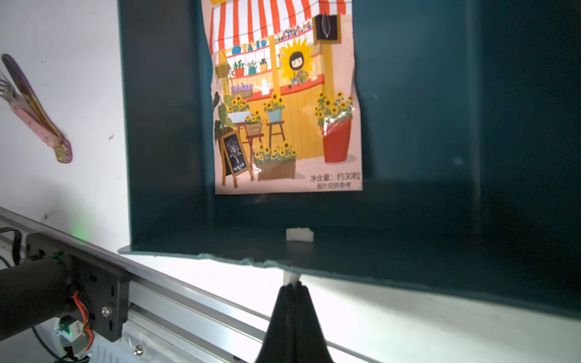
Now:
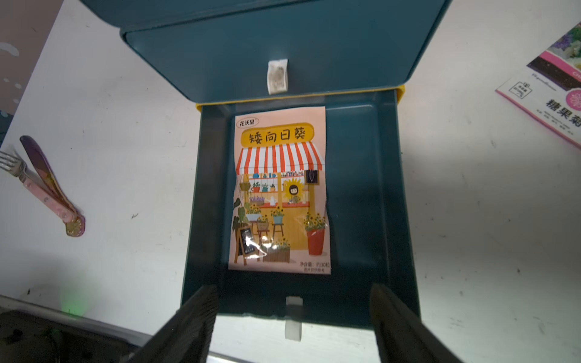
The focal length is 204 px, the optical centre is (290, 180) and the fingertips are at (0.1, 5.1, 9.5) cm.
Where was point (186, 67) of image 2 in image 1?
out of view
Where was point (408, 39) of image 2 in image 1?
out of view
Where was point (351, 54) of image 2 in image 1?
out of view
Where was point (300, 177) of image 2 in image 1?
[306, 33]
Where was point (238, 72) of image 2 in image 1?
out of view
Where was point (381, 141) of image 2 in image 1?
out of view
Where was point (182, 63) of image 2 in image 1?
out of view
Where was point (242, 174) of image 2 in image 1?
[217, 51]
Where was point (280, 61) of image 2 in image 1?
out of view
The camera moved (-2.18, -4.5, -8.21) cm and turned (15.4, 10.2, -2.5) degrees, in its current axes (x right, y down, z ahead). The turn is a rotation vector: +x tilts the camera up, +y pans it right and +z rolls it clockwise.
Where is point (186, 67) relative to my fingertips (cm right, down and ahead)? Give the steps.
In image 1: out of view, so can't triangulate
Depth ~ 14.4 cm
Right of the camera ~ -7.4 cm
Down from the camera ~ -7.5 cm
From the fingertips = (right, down, depth) - fingertips = (-7.4, -7.5, 14.4) - (0.1, 5.1, 9.5) = (-7.5, -12.6, 4.9) cm
Between the fingers? no
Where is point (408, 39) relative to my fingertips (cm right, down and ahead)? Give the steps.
In image 1: out of view, so can't triangulate
Depth ~ 12.0 cm
Right of the camera ~ 6.9 cm
Down from the camera ~ -7.7 cm
From the fingertips = (right, down, depth) - fingertips = (6.9, -7.7, 12.0) - (0.1, 5.1, 9.5) = (6.8, -12.8, 2.5) cm
Between the fingers? no
